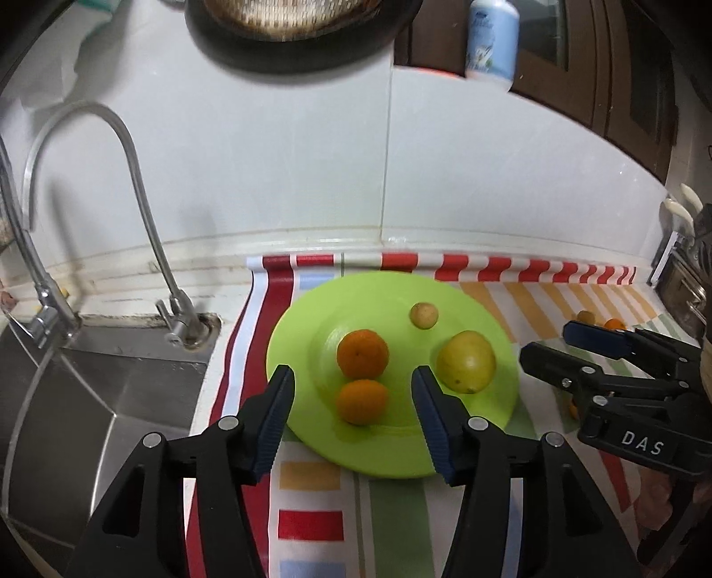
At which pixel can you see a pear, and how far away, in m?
(466, 368), 0.186 m

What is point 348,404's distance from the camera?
176 millimetres

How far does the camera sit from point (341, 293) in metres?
0.286

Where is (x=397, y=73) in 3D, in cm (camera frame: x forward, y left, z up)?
(19.4, -4.4, 22.3)

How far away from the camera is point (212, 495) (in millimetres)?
47

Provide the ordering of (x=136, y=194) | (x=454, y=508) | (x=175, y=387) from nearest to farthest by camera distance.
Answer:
(x=454, y=508), (x=136, y=194), (x=175, y=387)

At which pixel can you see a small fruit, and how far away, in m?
(424, 315), 0.253 m

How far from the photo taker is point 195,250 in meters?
0.301

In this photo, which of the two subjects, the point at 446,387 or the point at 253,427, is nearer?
the point at 253,427

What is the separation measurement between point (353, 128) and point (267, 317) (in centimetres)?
21.5

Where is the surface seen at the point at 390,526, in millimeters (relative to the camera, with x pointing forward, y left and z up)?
(130, -24, -143)

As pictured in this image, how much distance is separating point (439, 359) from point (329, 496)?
0.429 ft

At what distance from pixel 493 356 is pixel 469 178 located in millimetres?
202

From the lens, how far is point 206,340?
0.269 m

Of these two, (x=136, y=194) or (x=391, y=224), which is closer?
(x=136, y=194)

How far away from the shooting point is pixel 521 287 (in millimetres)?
332

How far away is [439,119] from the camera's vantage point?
0.745 feet

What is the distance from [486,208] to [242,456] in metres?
0.345

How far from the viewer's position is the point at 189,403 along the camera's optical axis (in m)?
0.212
